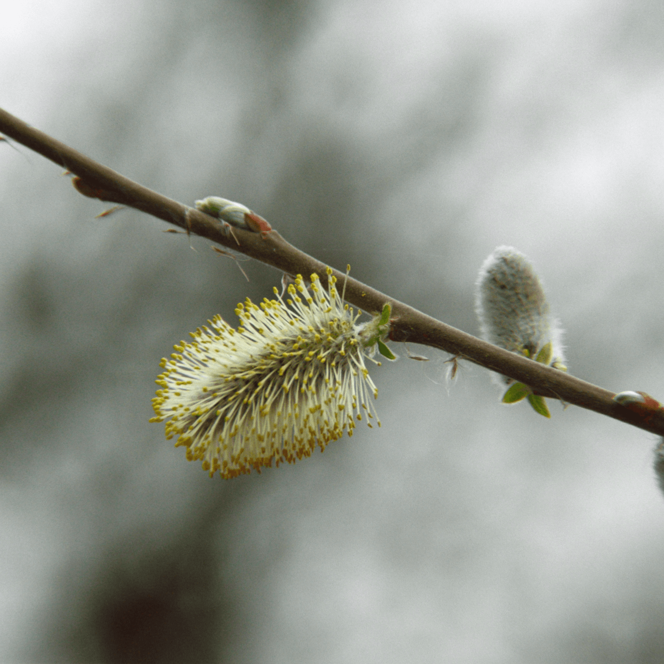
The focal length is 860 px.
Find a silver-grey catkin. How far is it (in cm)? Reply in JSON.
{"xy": [515, 306], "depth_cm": 12.3}
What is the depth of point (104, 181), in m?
0.101
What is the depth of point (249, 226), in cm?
10.7
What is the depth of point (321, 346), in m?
0.120
